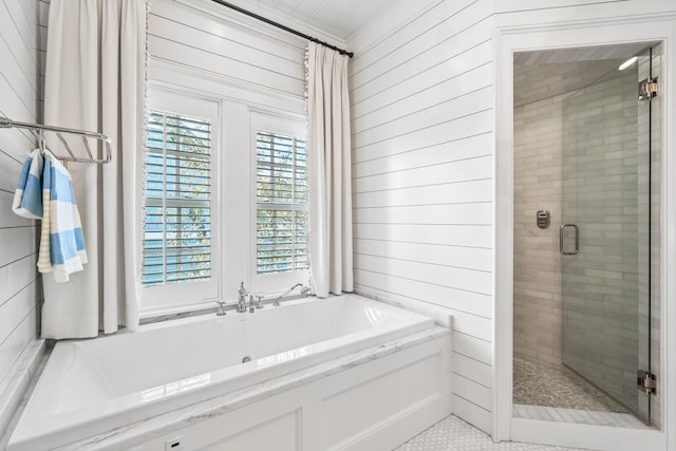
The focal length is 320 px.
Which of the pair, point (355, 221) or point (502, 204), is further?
point (355, 221)

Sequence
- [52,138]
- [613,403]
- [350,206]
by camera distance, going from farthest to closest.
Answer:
[350,206] → [613,403] → [52,138]

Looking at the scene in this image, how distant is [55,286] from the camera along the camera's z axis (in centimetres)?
154

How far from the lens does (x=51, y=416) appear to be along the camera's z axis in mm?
993

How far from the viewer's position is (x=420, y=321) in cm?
193

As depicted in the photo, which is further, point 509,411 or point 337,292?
point 337,292

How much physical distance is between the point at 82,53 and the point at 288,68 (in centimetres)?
131

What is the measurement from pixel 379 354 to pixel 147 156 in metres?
1.80

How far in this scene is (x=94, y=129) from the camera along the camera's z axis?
1635 millimetres

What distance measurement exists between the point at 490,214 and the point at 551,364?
1.62 metres

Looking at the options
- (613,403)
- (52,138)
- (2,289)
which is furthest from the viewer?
(613,403)

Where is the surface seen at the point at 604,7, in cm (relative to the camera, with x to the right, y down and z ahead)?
(135, -110, 162)

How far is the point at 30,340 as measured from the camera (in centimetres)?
143

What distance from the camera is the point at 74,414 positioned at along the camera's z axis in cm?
100

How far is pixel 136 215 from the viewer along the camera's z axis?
1781mm

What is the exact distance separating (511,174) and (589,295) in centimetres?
119

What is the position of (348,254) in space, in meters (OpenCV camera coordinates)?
(0.08, 0.24, 2.69)

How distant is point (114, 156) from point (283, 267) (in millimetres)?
1336

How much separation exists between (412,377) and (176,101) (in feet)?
7.34

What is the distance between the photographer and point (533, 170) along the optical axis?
2746 millimetres

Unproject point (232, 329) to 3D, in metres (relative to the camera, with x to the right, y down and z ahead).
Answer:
(-0.67, 0.66, 2.05)

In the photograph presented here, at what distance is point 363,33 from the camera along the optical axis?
2.61 meters

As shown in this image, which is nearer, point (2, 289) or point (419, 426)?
point (2, 289)
